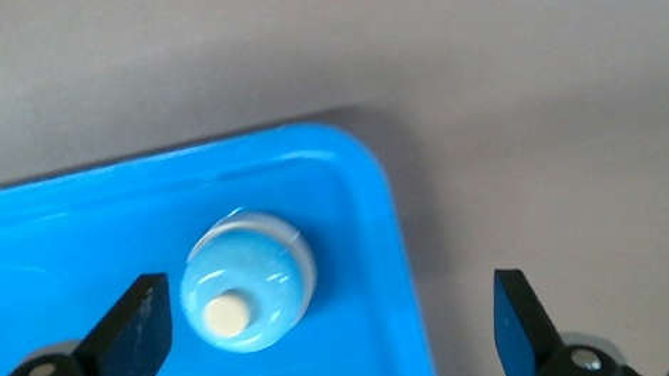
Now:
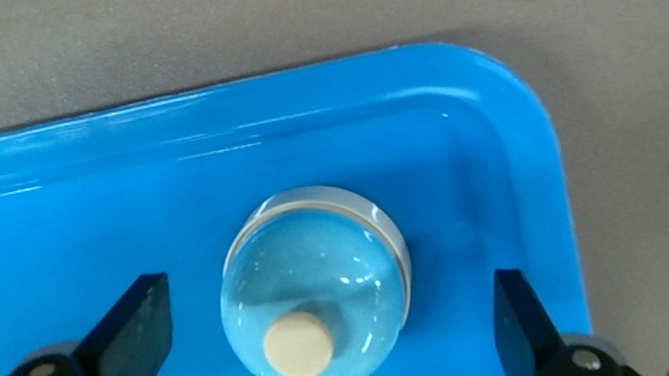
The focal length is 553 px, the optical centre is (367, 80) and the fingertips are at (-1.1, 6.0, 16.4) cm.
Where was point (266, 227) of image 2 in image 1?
[214, 239]
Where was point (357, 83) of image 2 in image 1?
[265, 148]
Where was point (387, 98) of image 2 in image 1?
[286, 158]
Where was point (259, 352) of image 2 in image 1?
[203, 321]
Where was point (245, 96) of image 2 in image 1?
[198, 156]
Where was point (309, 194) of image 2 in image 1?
[242, 218]
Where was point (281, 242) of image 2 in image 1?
[221, 250]
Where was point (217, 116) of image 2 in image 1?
[181, 168]
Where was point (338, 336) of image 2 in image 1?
[252, 309]
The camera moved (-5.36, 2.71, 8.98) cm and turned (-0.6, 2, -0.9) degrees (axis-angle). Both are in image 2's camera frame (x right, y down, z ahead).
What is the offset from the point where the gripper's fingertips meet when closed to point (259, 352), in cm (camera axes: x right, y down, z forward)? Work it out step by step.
Match in image 1: (203, 321)
Lens distortion: small
With the camera's turn undone = (203, 321) rotated by (0.6, -2, 0.9) degrees = (179, 314)
Shift in x = 179 - 259 = -80 px
Pixels from centre = 179 - 367 = -188 px
Depth = (focal length * move right - pixels from centre * move ahead) / shift = (553 * (-5.36) - (-188) * 8.98) / (-80) = (-2964.08 - (-1688.24)) / (-80) = -1275.84 / (-80) = 15.9 cm
Right of the camera = (x - centre x) * depth / focal length = (259 - 367) * 15.9 / 553 = -3.1 cm
Down from the camera = (y - centre y) * depth / focal length = (352 - 80) * 15.9 / 553 = 7.8 cm
From the fingertips = (right, down, depth) - fingertips = (-3.1, 7.8, 15.9) - (-1.1, 6.0, 16.4) = (-2.0, 1.8, -0.5) cm
Between the fingers? no
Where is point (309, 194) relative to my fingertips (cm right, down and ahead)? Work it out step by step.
Match in image 1: (242, 218)
Lens distortion: small
With the camera's turn undone = (242, 218) rotated by (0.6, -2, 0.9) degrees = (220, 211)
Shift in x = 220 - 309 = -89 px
Pixels from centre = 220 - 367 = -147 px
Depth = (focal length * move right - pixels from centre * move ahead) / shift = (553 * (-5.36) - (-147) * 8.98) / (-89) = (-2964.08 - (-1320.06)) / (-89) = -1644.02 / (-89) = 18.5 cm
Right of the camera = (x - centre x) * depth / focal length = (309 - 367) * 18.5 / 553 = -1.9 cm
Down from the camera = (y - centre y) * depth / focal length = (194 - 80) * 18.5 / 553 = 3.8 cm
From the fingertips = (right, down, depth) - fingertips = (-1.9, 3.8, 18.5) - (-1.1, 6.0, 16.4) = (-0.8, -2.2, 2.1) cm
Between the fingers? no
